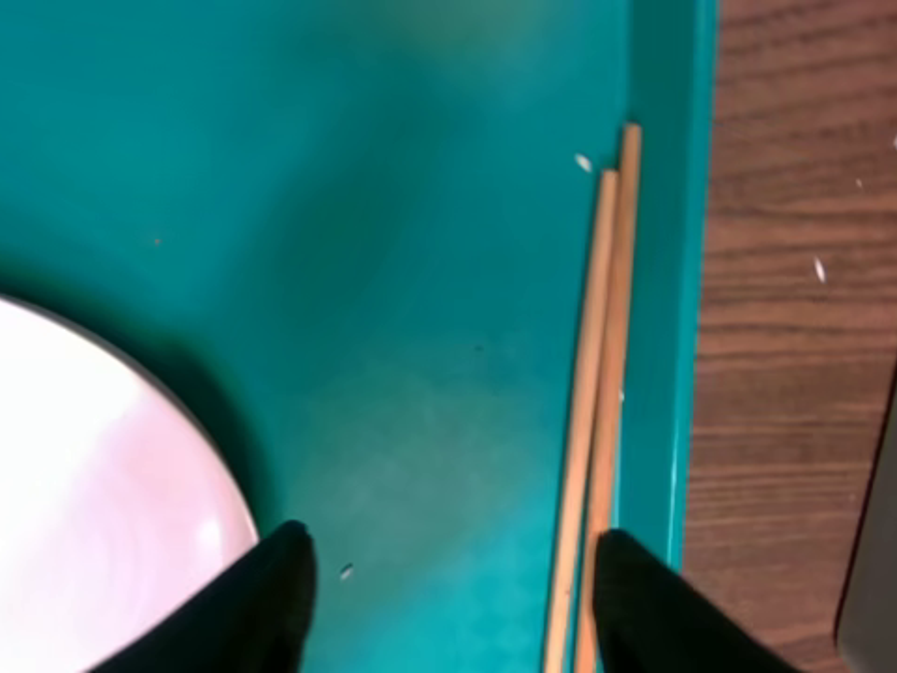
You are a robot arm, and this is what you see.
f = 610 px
Aligning the TCP with the plate @ <8, 488> requires a shift to the left.
Along where the gripper points, the separation between its tips and the chopsticks @ <598, 374> is three inches.
Horizontally, the chopsticks @ <598, 374> is offset from the gripper to the right.
Depth-wise, along the approach, the plate @ <8, 488> lies in front of the fingers by three inches.
